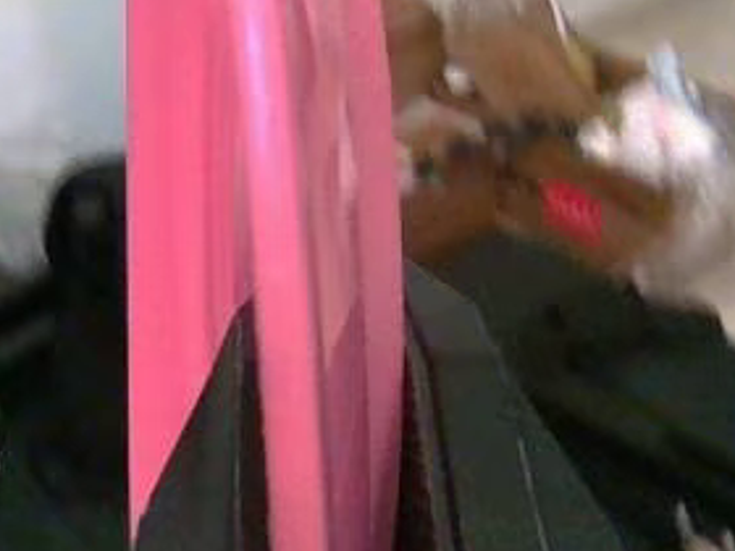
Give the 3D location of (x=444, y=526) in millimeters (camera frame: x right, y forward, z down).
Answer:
(5, 75, 17)

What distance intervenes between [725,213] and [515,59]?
11.33 inches

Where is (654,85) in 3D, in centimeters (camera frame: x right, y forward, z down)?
(32.6, 126.2, -22.0)

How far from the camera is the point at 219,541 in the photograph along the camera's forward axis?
7.1 centimetres

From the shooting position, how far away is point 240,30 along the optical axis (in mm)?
65

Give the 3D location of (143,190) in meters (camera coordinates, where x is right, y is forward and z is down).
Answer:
(-0.042, 0.198, -0.016)

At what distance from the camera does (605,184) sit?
124.0cm

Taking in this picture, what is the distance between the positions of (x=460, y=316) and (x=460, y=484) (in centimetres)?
1.9

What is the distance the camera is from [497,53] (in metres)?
1.279

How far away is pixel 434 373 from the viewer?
0.279 ft

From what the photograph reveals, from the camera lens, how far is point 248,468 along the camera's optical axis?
75 millimetres

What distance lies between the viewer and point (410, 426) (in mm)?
82

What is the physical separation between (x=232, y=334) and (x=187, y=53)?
109 millimetres

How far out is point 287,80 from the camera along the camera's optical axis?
65 millimetres

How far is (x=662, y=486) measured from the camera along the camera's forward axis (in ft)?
3.228
